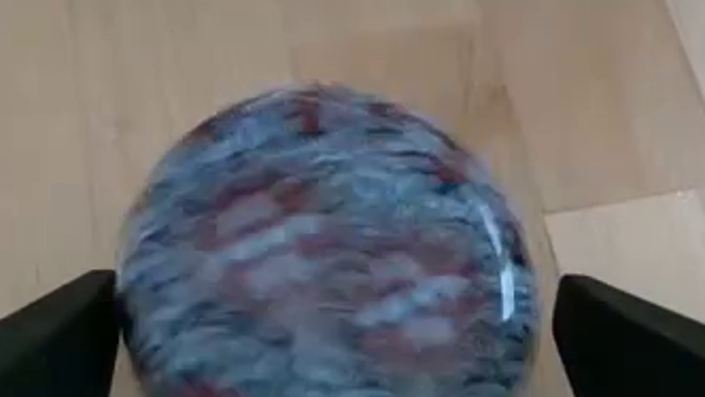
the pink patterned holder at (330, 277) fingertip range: 1.7 centimeters
